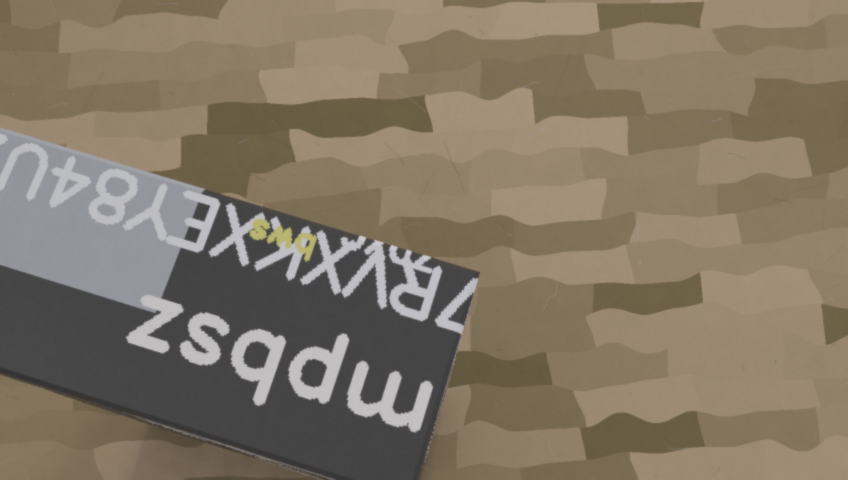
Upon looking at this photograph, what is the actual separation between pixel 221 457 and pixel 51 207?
0.173m

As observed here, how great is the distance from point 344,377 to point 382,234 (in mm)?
184

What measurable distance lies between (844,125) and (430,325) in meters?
0.248

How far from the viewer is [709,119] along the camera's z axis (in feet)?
1.146

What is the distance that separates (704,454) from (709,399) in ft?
0.058

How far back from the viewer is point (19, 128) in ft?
1.133

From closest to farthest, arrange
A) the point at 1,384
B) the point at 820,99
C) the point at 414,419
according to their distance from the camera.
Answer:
the point at 414,419
the point at 1,384
the point at 820,99

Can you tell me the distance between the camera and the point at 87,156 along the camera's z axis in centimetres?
16.3

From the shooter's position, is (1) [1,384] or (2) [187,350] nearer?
(2) [187,350]

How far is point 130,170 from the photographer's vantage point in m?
0.162

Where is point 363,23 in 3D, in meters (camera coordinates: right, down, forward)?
(-0.022, -0.078, 0.358)

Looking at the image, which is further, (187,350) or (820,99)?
(820,99)

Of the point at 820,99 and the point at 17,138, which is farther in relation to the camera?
the point at 820,99

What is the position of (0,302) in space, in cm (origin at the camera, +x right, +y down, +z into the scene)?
(-6.7, 1.0, 15.6)

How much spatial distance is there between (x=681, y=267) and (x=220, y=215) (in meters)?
0.212

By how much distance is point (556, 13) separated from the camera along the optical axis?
1.179 ft

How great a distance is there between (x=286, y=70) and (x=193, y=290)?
0.679ft

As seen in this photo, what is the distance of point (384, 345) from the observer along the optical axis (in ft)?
0.509

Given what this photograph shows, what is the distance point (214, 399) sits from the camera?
153 millimetres

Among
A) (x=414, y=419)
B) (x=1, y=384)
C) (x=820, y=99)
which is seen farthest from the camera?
(x=820, y=99)

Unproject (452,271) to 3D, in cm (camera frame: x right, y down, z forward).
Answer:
(0.5, 0.5, 15.9)

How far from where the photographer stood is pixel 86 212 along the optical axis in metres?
0.160

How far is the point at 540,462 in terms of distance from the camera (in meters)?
0.317
